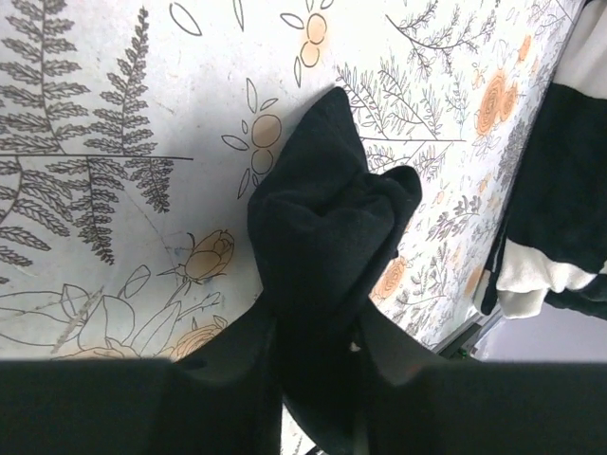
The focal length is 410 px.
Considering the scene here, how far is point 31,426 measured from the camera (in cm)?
3.2

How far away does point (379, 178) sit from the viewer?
0.442 ft

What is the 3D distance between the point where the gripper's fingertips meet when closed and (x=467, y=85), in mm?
165

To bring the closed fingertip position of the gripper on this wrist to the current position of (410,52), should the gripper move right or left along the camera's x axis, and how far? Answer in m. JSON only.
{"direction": "right", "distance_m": 0.042}

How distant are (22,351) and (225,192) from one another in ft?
0.214

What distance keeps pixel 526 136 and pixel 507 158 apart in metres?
0.047

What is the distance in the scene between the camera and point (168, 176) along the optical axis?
11.1 centimetres

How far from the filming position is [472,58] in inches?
9.00

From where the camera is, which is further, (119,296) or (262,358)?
(119,296)

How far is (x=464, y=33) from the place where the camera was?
209 mm

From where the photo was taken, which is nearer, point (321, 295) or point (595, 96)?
point (321, 295)

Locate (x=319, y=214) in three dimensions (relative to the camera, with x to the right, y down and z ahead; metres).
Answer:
(0.005, -0.004, 0.122)

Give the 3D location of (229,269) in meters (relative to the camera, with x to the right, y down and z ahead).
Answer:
(-0.025, 0.015, 0.142)

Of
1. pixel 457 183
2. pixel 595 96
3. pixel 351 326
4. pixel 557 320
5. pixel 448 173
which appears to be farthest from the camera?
pixel 557 320

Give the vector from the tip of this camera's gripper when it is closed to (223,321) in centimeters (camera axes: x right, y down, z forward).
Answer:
(-3.5, 1.4, 0.1)

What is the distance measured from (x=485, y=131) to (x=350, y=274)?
23.1 centimetres

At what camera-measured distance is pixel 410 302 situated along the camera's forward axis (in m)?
0.301

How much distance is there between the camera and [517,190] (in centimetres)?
41.3

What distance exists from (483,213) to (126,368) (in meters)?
0.382

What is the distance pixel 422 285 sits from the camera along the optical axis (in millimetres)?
310

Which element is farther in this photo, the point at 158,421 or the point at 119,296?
the point at 119,296

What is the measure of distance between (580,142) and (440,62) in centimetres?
24.7

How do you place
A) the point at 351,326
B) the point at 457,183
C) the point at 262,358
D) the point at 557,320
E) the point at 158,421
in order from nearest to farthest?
the point at 158,421 → the point at 262,358 → the point at 351,326 → the point at 457,183 → the point at 557,320

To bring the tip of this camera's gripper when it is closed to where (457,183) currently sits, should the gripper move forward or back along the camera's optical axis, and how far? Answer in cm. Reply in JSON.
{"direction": "forward", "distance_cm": 13.7}

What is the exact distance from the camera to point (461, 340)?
1.567 feet

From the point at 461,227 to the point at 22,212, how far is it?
12.26 inches

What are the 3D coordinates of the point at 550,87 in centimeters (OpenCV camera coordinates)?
(23.8, -13.5, 37.9)
